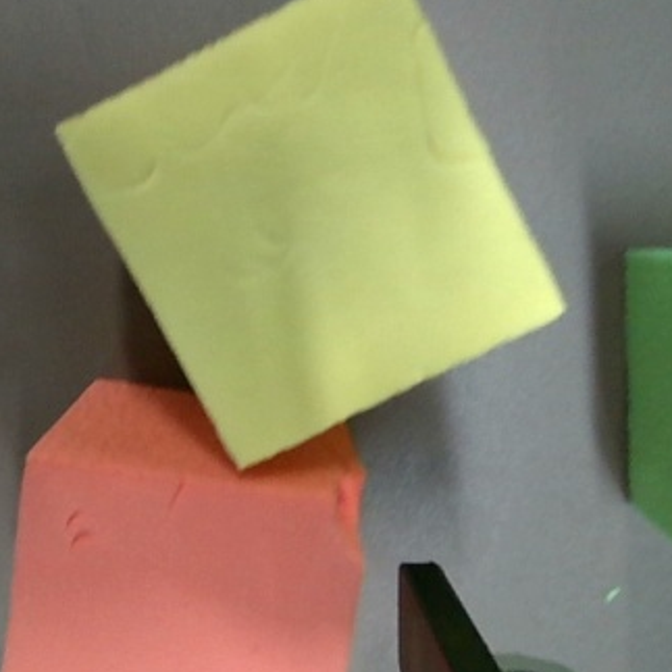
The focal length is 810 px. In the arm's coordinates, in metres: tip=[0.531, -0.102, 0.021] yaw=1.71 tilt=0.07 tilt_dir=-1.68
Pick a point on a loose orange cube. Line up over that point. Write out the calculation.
Loose orange cube: pixel (177, 608)
Where the gripper would land: (163, 581)
Error right in the image: about 0.007 m
Error up in the image: about 0.011 m (measured in the arm's xy plane; from this camera angle, the point appears below the landing spot)
Image right, in the arm's axes = (cos(yaw), sin(yaw)) = (cos(1.71), sin(1.71)) = (-0.139, 0.990)
Image up, in the arm's axes = (-sin(yaw), cos(yaw)) = (-0.990, -0.139)
Move = error right * image right + error up * image up = 0.007 * (-0.139, 0.990) + 0.011 * (-0.990, -0.139) = (-0.012, 0.005) m
Goal = tip + move = (0.531, -0.102) + (-0.012, 0.005) = (0.519, -0.097) m
Distance to move = sqrt((-0.012)^2 + 0.005^2) = 0.013 m
Lined up before moving (within 0.02 m)? 0.013 < 0.02, so yes
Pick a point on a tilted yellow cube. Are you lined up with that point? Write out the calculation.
Tilted yellow cube: pixel (308, 211)
Where the gripper would land: (163, 581)
Error right in the image: about 0.028 m
Error up in the image: about 0.075 m
Image right, in the arm's axes = (cos(yaw), sin(yaw)) = (cos(1.71), sin(1.71)) = (-0.139, 0.990)
Image up, in the arm's axes = (-sin(yaw), cos(yaw)) = (-0.990, -0.139)
Move = error right * image right + error up * image up = 0.028 * (-0.139, 0.990) + 0.075 * (-0.990, -0.139) = (-0.078, 0.017) m
Goal = tip + move = (0.531, -0.102) + (-0.078, 0.017) = (0.453, -0.085) m
Distance to move = sqrt((-0.078)^2 + 0.017^2) = 0.080 m
Lined up (within 0.02 m)? 0.080 >= 0.02, so no
